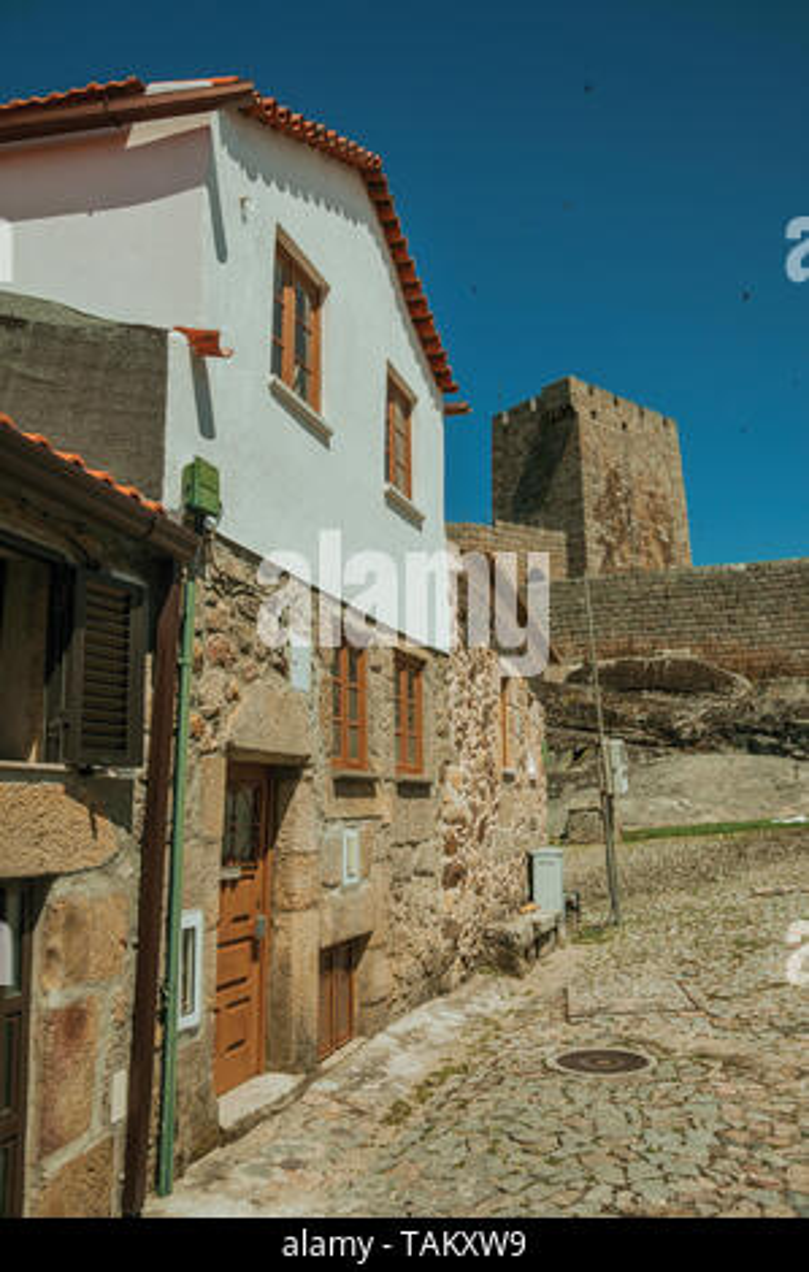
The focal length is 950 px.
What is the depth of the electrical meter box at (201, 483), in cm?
502.7
